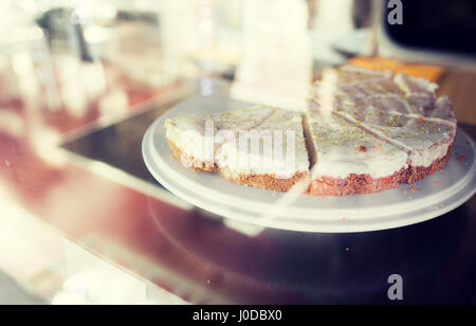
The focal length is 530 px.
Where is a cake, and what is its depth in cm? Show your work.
Position in the image: (328, 138)
Edge pixels: (171, 150), (455, 125)
Span in pixels = sqrt((455 - 171)**2 + (150 - 125)**2) = 285 px
Physical span ~ 24.5 cm
Distance = focal length * physical span / span in pixels = 530 * 24.5 / 285 = 45.6 cm
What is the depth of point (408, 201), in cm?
39.9
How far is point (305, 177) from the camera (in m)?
0.426
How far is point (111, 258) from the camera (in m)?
0.378
